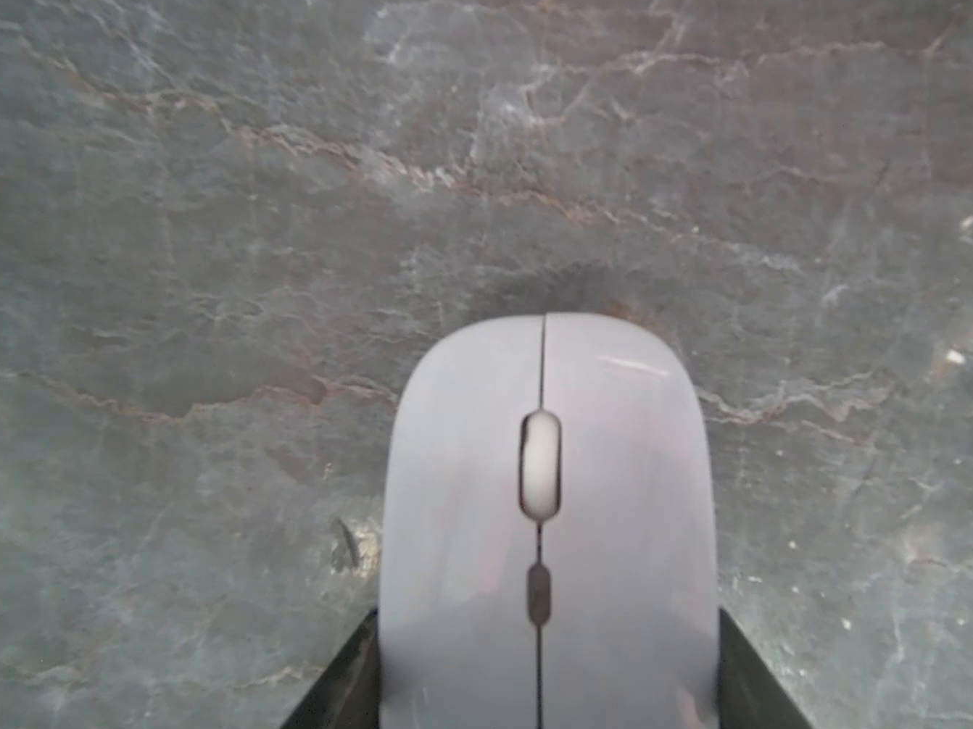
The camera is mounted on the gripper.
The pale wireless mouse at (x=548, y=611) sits 23 mm from the gripper's fingertips.
